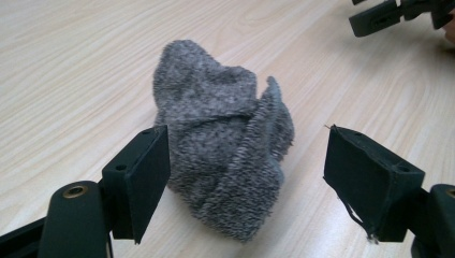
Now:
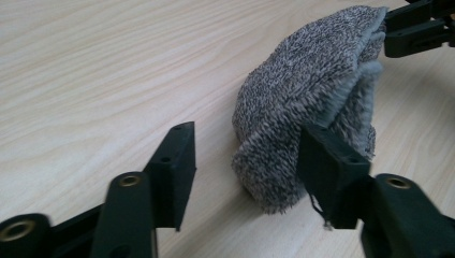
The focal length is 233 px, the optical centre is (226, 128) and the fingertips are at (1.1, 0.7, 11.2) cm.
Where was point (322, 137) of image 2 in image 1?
[129, 187]
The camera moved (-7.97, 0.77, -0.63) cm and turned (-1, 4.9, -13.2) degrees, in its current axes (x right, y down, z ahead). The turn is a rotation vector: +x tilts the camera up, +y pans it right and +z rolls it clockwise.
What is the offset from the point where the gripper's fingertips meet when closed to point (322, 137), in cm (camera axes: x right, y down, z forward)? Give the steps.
Same point in image 1: (129, 187)
Lens distortion: small
Without the rotation = (129, 187) rotated by (1, -4.9, 13.2) degrees = (94, 158)
Disparity in x = 94 - 322 = -228 px
Pixels from centre = 94 - 226 = -132 px
Depth = (focal length * move right - pixels from centre * move ahead) / disparity = (233 * (-7.97) - (-132) * (-0.63)) / (-228) = (-1857.01 - 83.16) / (-228) = -1940.17 / (-228) = 8.5 cm
Right of the camera = (x - centre x) * depth / focal length = (322 - 226) * 8.5 / 233 = 3.5 cm
Down from the camera = (y - centre y) * depth / focal length = (137 - 128) * 8.5 / 233 = 0.3 cm
From the fingertips = (right, down, depth) - fingertips = (3.5, 0.3, 8.5) - (1.1, 0.7, 11.2) = (2.4, -0.4, -2.7) cm
Between the fingers? maybe
